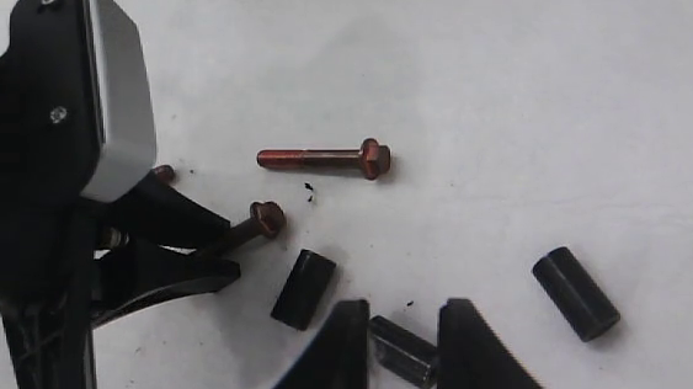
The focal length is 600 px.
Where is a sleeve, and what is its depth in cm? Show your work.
Position in the image: (403, 352)
Edge pixels: (391, 372), (413, 333)
Apparent span = √((413 − 391)² + (372 − 333)²) = 45 px
Actual span ≈ 1.7 cm
Depth = focal length × actual span / apparent span = 600 × 1.7 / 45 = 22.7 cm
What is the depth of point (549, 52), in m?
0.287
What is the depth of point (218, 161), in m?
0.325
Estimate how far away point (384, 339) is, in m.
0.247
